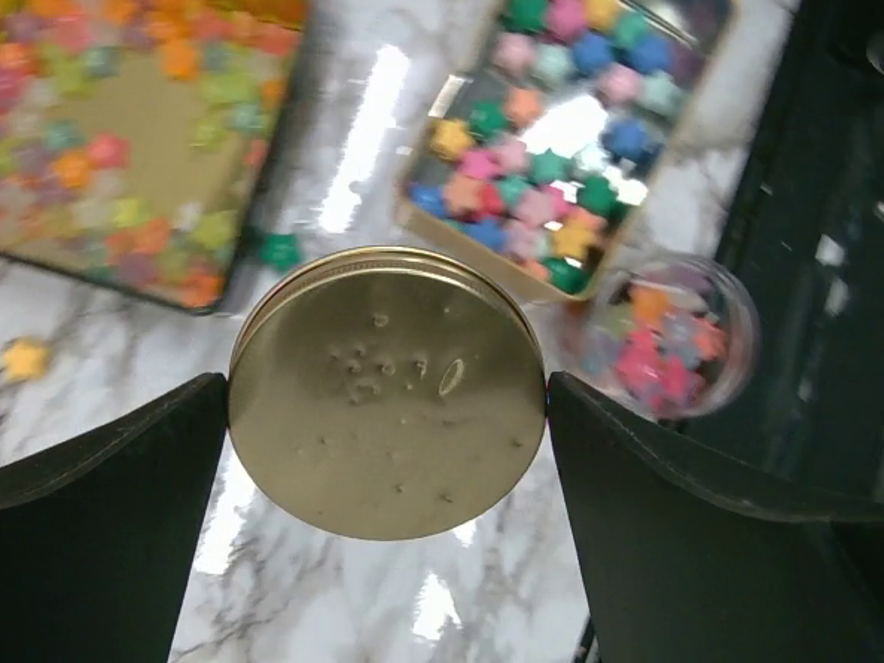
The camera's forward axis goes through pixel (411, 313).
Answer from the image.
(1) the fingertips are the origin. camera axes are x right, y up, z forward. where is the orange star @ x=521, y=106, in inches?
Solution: [2.7, 5.3, 6.9]
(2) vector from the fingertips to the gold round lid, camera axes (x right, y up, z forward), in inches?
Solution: [0.0, 0.0, -0.4]
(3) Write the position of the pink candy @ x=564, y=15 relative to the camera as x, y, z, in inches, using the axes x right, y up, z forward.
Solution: [3.5, 6.7, 13.1]
